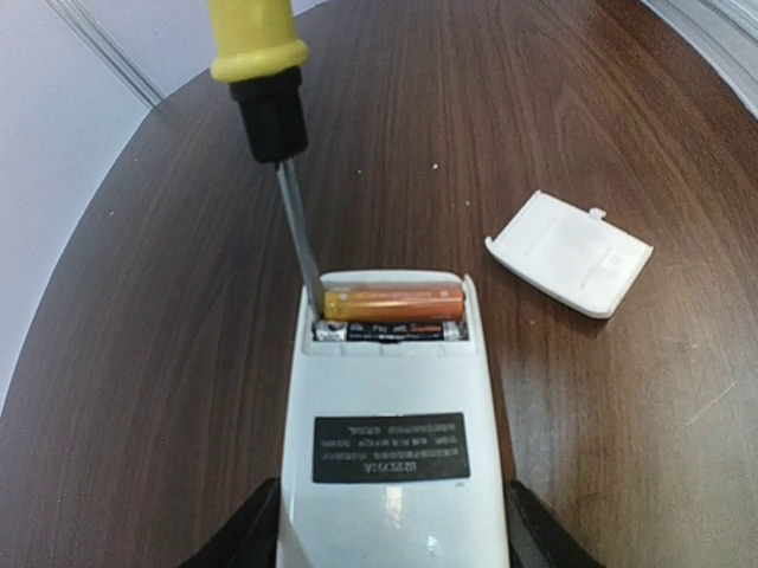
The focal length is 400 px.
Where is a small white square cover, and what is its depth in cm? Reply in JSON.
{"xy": [583, 260], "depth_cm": 11.9}
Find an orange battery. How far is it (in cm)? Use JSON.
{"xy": [415, 302], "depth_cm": 11.7}
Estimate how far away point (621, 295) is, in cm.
10.8
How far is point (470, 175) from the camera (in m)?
0.162
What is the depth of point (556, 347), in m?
0.113
